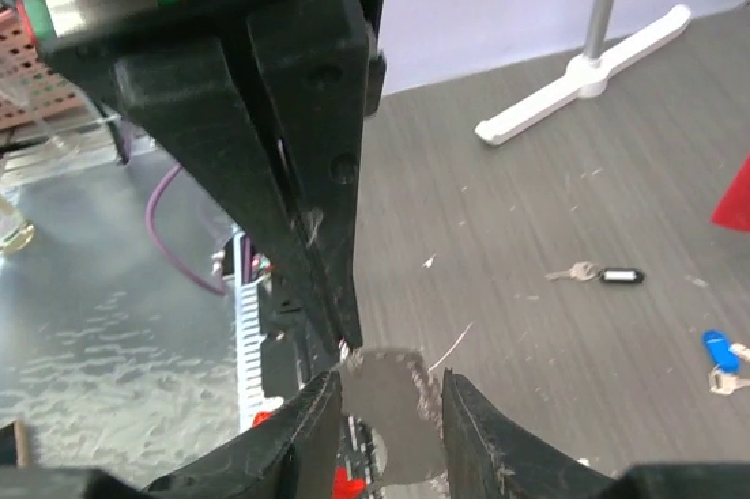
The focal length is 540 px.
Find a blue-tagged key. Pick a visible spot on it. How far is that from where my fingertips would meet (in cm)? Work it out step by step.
Where the fingertips would meet: pixel (390, 383), depth ≈ 14.9 cm
Blue-tagged key: pixel (715, 340), depth ≈ 53.0 cm
Ahead = object depth - fingertip depth = 53.0 - 14.9 = 38.1 cm
Right of the fingertips ≈ 31.9 cm
Down from the fingertips ≈ 0.4 cm
Total distance = √(ahead² + right² + down²) = √(38.1² + 31.9² + 0.4²) = 49.7 cm
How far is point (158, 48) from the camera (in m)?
0.101
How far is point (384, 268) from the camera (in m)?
0.641
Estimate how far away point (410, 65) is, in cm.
83.0
